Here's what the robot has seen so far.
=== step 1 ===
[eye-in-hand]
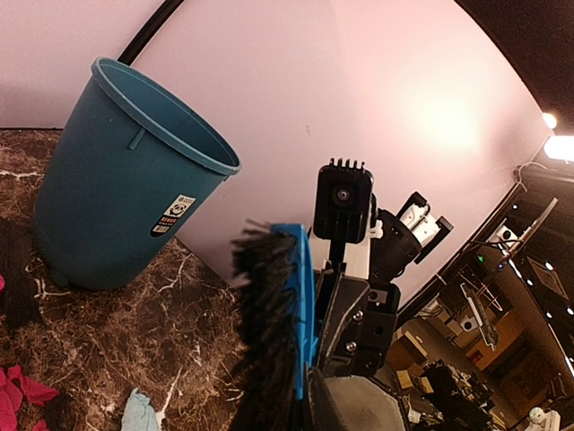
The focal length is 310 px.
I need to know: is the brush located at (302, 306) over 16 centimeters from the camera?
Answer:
No.
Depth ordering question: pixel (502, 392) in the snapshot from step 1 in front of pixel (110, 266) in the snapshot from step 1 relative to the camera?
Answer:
No.
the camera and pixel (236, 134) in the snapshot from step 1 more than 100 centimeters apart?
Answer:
No.
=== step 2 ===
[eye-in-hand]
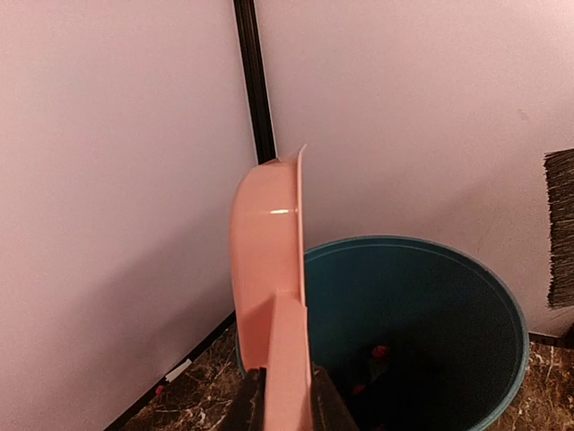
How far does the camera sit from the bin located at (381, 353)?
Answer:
39.0 centimeters.
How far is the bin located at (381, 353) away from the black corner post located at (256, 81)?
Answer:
54.1 centimeters.
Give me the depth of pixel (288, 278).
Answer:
12.1 centimeters.
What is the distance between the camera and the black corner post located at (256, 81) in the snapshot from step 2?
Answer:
58.5 centimeters.
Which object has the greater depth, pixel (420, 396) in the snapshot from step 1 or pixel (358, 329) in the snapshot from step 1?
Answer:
Pixel (420, 396) in the snapshot from step 1.
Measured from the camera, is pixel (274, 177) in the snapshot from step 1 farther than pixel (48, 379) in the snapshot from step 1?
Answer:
Yes.
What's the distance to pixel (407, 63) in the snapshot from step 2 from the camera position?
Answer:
43.1 centimeters.
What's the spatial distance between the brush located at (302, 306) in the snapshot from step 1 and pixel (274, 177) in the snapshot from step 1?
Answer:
66.3 centimeters.
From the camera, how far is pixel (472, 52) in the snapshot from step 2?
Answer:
36.1 centimeters.
